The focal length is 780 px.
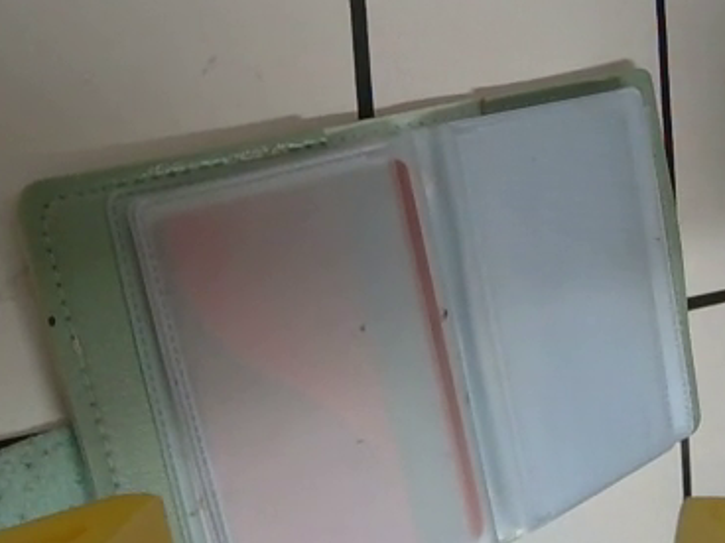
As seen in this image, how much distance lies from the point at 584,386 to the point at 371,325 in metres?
0.066

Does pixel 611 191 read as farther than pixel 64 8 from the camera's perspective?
Yes

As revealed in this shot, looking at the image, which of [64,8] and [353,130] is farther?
[353,130]

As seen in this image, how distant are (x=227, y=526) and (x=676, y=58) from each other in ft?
0.565

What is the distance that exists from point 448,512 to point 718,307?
112 mm

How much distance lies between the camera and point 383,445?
16.4 centimetres

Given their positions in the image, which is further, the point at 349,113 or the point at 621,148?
the point at 621,148

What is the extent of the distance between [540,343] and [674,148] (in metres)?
0.076

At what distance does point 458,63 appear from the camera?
0.176 meters

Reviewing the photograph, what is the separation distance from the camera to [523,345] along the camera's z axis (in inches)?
7.21

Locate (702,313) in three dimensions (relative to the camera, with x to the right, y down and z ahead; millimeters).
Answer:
(101, 13, 225)

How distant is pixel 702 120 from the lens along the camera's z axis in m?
0.222

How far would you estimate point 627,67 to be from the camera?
0.205m

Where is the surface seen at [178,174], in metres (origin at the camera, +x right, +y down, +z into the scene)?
(-0.033, -0.018, 0.143)

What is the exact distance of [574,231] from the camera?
0.188 metres

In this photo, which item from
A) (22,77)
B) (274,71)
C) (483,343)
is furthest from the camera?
(483,343)

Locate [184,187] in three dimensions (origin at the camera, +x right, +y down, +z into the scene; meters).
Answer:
(-0.032, -0.015, 0.143)

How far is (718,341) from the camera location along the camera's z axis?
22.9 cm

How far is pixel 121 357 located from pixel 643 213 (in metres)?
0.138

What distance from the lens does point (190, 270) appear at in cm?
14.3

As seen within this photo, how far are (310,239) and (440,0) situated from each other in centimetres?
6.4

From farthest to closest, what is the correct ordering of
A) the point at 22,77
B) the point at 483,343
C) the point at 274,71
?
the point at 483,343
the point at 274,71
the point at 22,77

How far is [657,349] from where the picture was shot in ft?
0.694
